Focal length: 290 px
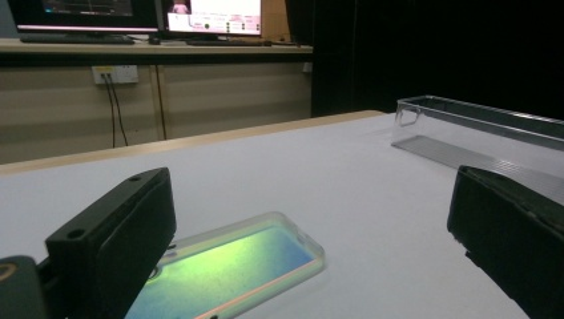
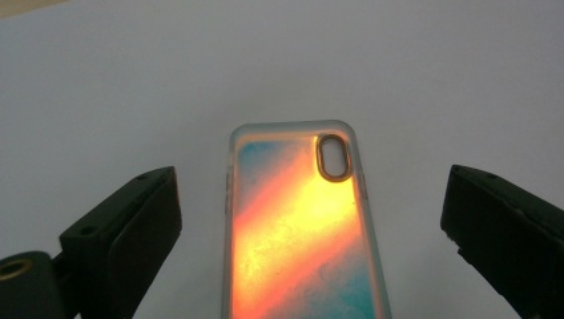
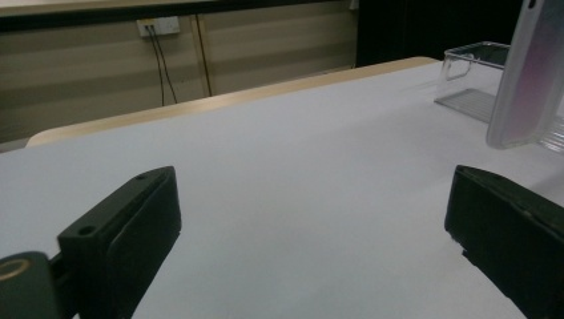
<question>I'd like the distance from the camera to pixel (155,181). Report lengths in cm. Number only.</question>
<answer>8.0</answer>
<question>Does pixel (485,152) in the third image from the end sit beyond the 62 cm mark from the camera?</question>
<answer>No</answer>
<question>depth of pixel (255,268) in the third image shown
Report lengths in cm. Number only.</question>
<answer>21.2</answer>
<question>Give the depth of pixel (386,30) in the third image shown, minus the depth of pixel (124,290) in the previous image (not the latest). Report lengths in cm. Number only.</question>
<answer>128.1</answer>
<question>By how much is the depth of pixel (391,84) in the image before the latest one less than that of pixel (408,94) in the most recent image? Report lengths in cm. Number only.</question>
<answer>24.1</answer>
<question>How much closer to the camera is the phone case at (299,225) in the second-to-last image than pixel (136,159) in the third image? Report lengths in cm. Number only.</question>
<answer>17.1</answer>
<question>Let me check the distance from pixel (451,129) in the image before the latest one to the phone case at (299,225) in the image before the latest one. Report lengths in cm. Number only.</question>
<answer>12.2</answer>
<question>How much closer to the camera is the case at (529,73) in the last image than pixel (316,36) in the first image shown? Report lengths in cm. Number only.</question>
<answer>118.8</answer>
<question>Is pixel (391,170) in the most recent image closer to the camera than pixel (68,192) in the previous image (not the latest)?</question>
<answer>No</answer>
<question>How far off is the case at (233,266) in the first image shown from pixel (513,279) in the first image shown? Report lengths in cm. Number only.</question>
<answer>18.4</answer>
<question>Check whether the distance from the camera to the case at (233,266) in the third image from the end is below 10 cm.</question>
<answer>No</answer>
